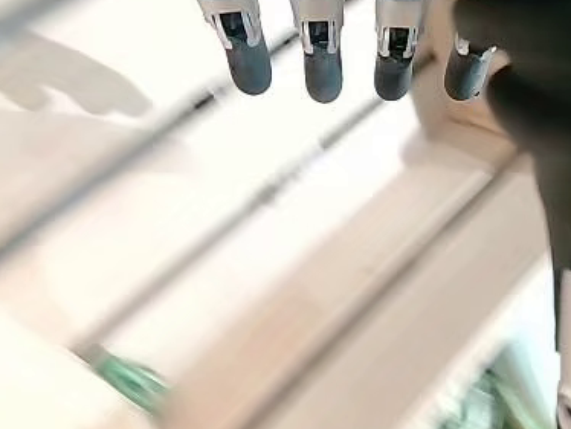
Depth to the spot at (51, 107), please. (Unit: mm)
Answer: 223 millimetres
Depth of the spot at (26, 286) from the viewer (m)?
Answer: 0.254 metres
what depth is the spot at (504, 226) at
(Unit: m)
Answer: 0.298 metres
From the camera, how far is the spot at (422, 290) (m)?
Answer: 0.292 metres
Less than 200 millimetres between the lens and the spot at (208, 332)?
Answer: no
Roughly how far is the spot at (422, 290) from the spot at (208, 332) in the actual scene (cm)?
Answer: 13.8 centimetres
